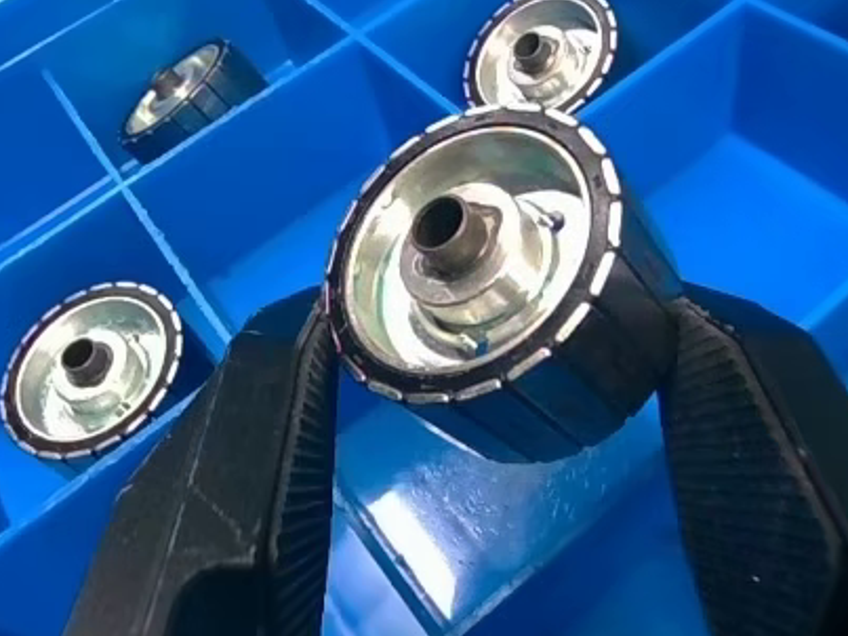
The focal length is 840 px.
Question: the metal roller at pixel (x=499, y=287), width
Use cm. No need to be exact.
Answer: About 3 cm.

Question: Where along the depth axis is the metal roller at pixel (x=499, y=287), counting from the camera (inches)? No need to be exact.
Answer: About 3 in.

